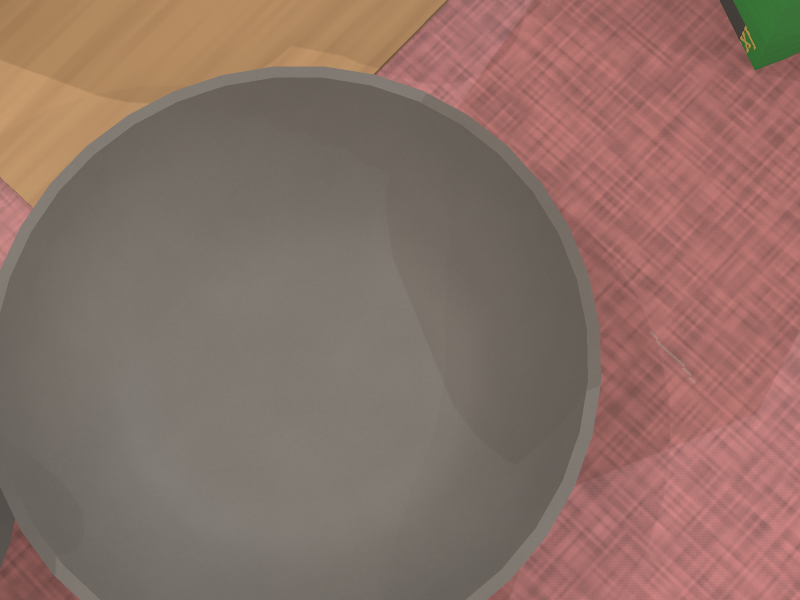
Q1. I want to know how far the bowl seen at <294, 350> is from pixel <118, 364>. Measure in millimetres. A rough figure will do.
A1. 45

Q2. In three-dimensional space, how far apart are pixel <362, 193> and pixel <714, 343> (millimetres)? A rough figure will do.
A2. 99

Q3. The bowl seen at <294, 350>: more than 680 millimeters from the lens or not? Answer yes or no.
A3. No.

Q4. What's the distance from my viewpoint to pixel <592, 121> (millimetres)? A rough figure will do.
A4. 377

